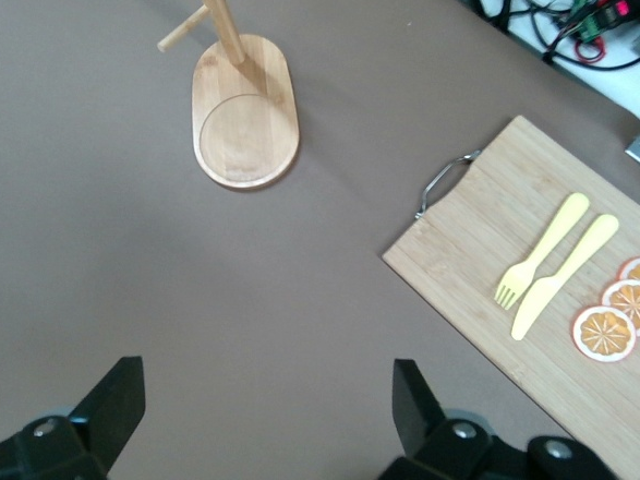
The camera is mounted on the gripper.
Question: How much does the wrist need to advance for the fingertips to be even with the wooden cutting board at pixel (455, 255)?
Answer: 31.3 cm

Question: is the wooden cutting board at pixel (455, 255) more right than the gripper fingers
Yes or no?
Answer: Yes

